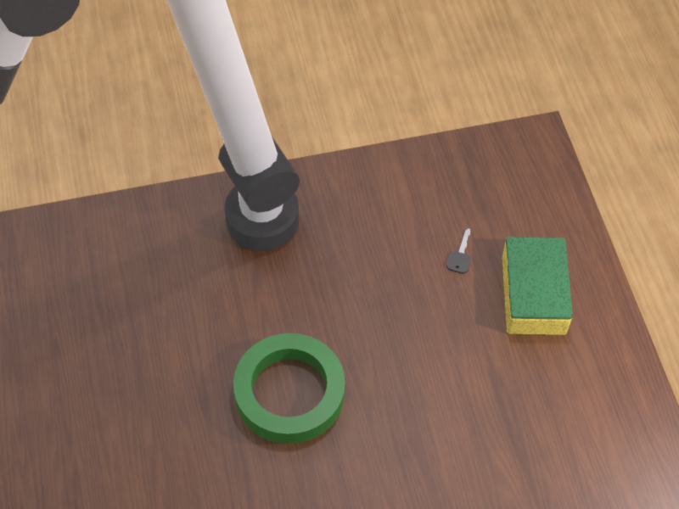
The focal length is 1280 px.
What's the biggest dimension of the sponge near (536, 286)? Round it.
0.1 m
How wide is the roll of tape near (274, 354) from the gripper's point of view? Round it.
0.1 m
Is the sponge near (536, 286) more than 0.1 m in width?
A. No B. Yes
A.
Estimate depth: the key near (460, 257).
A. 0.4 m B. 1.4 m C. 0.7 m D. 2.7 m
B.
